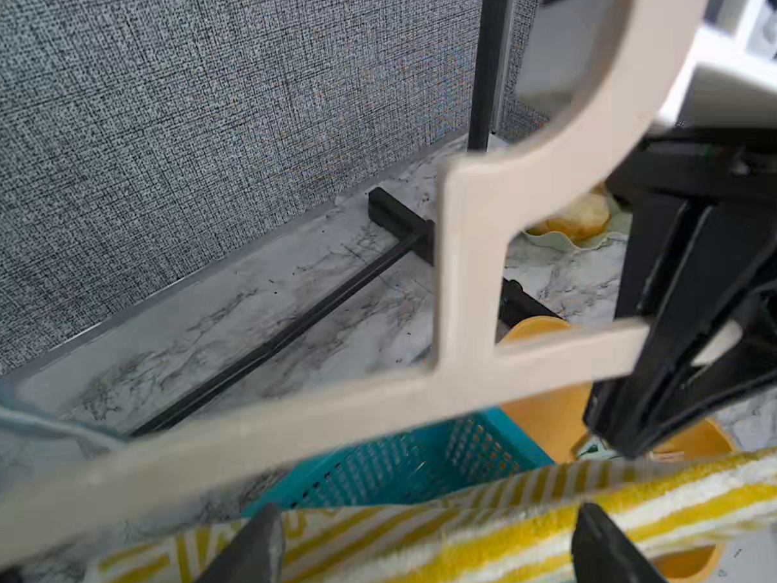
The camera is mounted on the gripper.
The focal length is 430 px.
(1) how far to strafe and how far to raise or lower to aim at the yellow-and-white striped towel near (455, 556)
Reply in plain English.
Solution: Getting the TCP in line with the yellow-and-white striped towel takes 1.2 centimeters to the right and 6.0 centimeters down.
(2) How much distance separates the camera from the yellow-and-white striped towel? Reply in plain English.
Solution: Looking through the camera, the yellow-and-white striped towel is about 14.9 centimeters away.
